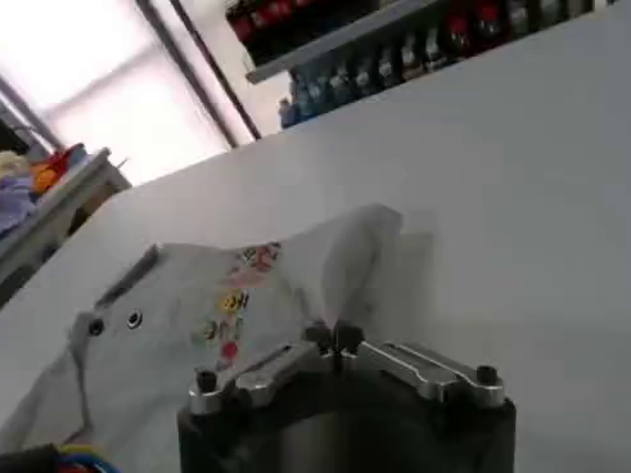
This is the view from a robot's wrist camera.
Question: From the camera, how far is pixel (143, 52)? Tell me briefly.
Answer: Seen from the camera, pixel (143, 52) lies at a depth of 215 cm.

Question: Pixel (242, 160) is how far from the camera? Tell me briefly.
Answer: The range from the camera to pixel (242, 160) is 57 cm.

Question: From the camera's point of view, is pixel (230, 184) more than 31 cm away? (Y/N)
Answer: Y

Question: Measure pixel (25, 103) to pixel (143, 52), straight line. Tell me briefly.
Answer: Measured in 3D, the distance from pixel (25, 103) to pixel (143, 52) is 102 cm.

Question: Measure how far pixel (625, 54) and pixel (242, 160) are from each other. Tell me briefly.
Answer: Taking depth into account, pixel (625, 54) and pixel (242, 160) are 42 cm apart.

